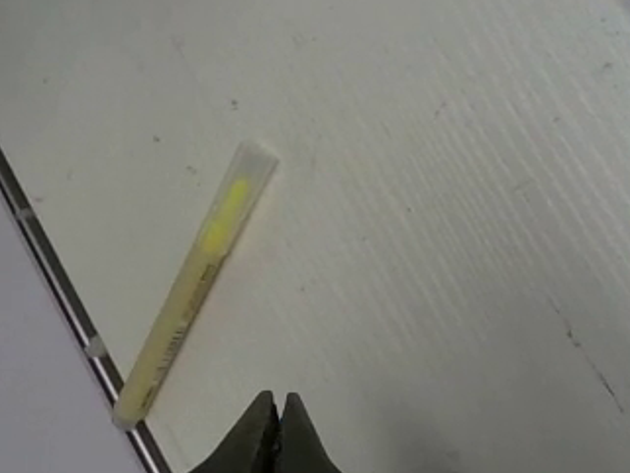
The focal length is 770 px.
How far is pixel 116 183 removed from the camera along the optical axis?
0.29 meters

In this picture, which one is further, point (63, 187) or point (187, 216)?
point (63, 187)

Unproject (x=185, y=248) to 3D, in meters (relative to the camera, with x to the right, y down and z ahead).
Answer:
(-0.047, 0.005, 0.279)

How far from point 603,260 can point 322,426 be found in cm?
10.5

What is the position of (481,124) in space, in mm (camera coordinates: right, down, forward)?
(48, -32, 228)

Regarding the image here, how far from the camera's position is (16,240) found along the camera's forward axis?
317 millimetres

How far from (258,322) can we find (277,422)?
0.14m

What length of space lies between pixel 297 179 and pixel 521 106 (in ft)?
0.24

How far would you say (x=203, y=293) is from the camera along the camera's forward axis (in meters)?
0.27

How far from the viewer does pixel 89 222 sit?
300mm

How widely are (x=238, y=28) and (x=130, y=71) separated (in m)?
0.05

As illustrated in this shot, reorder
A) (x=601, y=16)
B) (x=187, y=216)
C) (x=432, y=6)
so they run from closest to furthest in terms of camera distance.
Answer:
(x=601, y=16) < (x=432, y=6) < (x=187, y=216)

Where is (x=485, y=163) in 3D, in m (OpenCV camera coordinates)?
(0.050, -0.021, 0.228)

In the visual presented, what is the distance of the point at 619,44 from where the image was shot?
211 mm

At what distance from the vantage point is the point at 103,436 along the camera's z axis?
0.982 feet

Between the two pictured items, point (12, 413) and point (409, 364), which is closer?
point (409, 364)

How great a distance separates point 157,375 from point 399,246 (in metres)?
0.10

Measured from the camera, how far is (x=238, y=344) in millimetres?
269

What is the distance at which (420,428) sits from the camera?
0.782ft

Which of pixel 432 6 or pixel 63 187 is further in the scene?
pixel 63 187

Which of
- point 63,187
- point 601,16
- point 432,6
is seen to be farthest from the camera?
point 63,187

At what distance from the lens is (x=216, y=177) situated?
0.892 feet

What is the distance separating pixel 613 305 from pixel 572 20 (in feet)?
0.26
